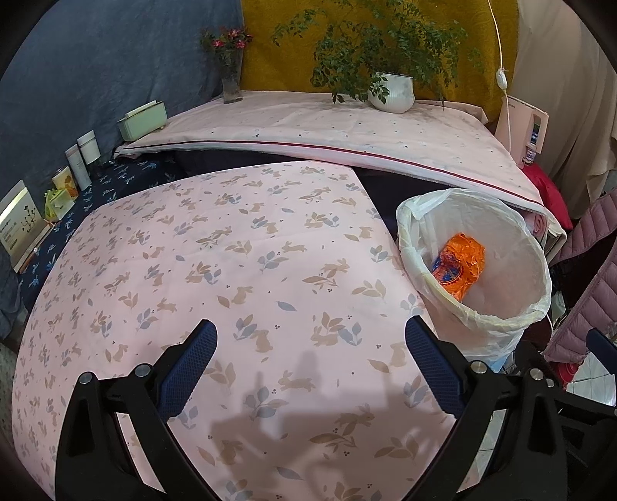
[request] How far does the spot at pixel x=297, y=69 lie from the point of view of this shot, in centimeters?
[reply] 88.5 centimeters.
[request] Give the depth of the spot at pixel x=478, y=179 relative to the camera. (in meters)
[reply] 0.341 meters.
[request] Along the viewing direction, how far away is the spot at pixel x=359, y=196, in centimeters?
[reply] 35.3 centimeters.
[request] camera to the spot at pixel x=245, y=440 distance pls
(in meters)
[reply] 0.135 meters.
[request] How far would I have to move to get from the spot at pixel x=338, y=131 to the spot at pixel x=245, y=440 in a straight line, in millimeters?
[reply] 532 millimeters.
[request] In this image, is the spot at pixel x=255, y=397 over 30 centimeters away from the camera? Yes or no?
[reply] No.
